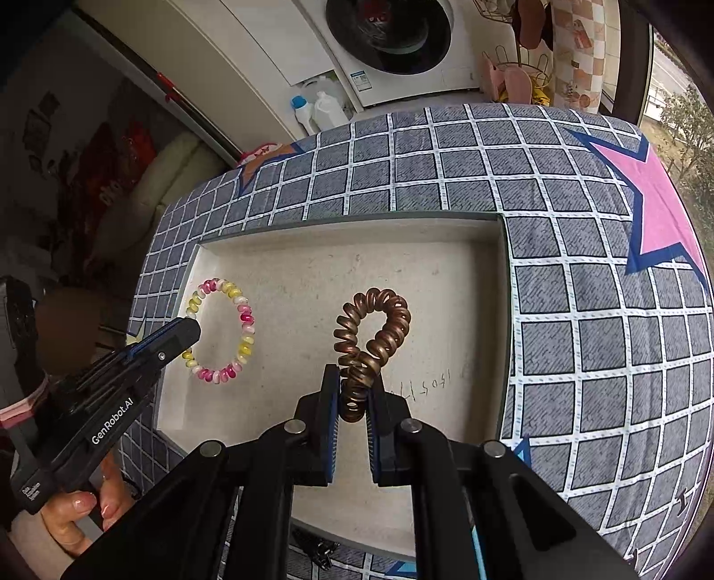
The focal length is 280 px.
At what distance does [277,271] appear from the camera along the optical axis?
23.8cm

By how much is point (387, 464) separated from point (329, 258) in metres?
0.176

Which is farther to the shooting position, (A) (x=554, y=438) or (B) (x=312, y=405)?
(A) (x=554, y=438)

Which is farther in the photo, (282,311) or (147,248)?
(147,248)

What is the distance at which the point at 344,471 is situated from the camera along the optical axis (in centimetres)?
16.1

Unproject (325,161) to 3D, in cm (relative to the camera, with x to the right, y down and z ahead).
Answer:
(-2.5, -15.2, 26.2)

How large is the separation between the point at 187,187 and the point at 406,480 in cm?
128.5

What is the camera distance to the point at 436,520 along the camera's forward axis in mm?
41

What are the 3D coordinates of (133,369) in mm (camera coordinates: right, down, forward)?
(-121, 36, 115)

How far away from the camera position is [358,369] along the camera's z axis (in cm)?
10.5

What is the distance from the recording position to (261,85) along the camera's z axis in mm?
779

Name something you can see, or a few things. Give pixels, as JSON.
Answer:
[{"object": "brown coil bracelet", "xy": [372, 330]}]

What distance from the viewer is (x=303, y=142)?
0.287m

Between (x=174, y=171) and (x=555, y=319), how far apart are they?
126.2 centimetres

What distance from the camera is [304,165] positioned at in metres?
0.273

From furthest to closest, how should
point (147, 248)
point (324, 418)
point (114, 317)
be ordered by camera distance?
point (114, 317) > point (147, 248) > point (324, 418)

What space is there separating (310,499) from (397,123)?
1.145 ft

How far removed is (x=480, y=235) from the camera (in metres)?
0.163
